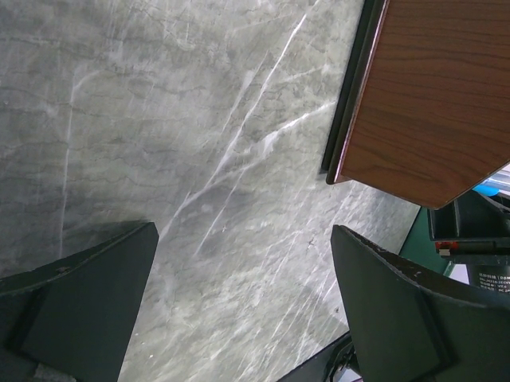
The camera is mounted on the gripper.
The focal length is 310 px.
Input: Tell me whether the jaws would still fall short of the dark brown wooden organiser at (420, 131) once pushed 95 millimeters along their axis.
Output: No.
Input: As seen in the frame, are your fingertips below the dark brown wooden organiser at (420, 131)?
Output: Yes.
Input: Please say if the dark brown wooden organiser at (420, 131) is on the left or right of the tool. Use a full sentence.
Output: Aligning the TCP with the dark brown wooden organiser at (420, 131) requires a shift to the right.
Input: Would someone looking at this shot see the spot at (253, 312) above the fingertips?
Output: No.
